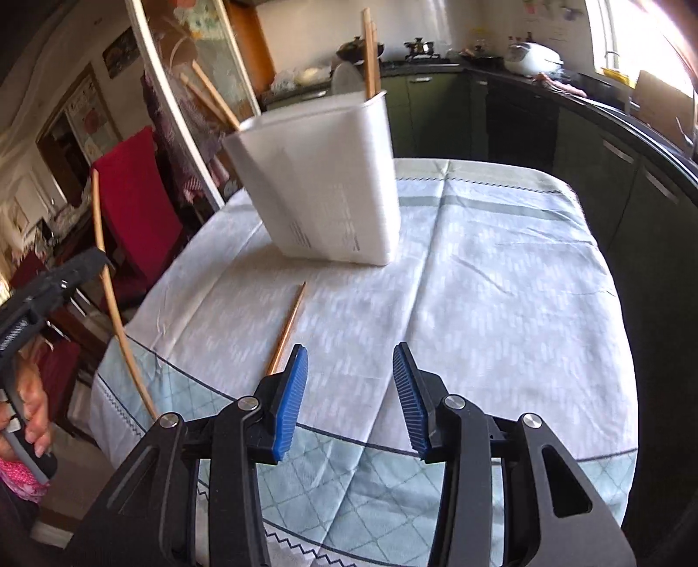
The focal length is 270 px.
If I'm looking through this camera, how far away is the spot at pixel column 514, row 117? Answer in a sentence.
Measured from the camera, the spot at pixel column 514, row 117 is 865 mm away.
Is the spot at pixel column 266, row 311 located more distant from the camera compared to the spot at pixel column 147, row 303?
nope
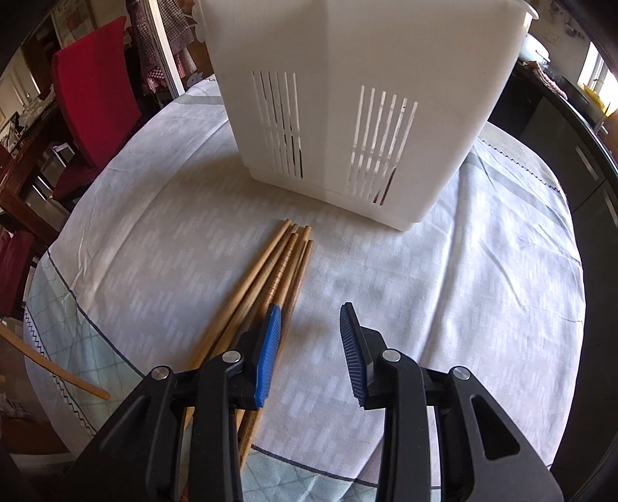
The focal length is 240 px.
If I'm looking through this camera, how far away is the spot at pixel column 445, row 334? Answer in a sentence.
Measured from the camera, the spot at pixel column 445, row 334 is 125 mm away.
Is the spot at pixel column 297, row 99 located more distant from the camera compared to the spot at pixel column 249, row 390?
yep
